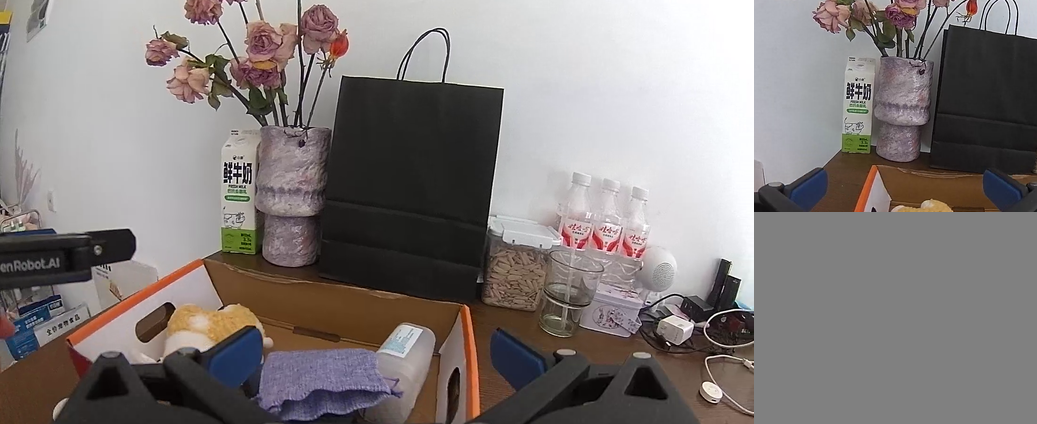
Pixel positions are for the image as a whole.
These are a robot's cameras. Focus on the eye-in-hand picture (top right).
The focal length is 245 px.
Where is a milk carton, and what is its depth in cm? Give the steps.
Pixel: (859, 107)
Edges: (855, 152), (861, 57)
Size in the image = sqrt((861 - 855)**2 + (152 - 57)**2) = 95 px
Actual size ~ 23.4 cm
Distance from the camera = focal length * actual size / size in the image = 245 * 23.4 / 95 = 60.3 cm
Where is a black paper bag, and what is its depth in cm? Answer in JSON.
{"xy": [993, 103], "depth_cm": 52.4}
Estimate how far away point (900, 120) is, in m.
0.537
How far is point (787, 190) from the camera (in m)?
0.099
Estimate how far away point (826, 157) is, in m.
0.717
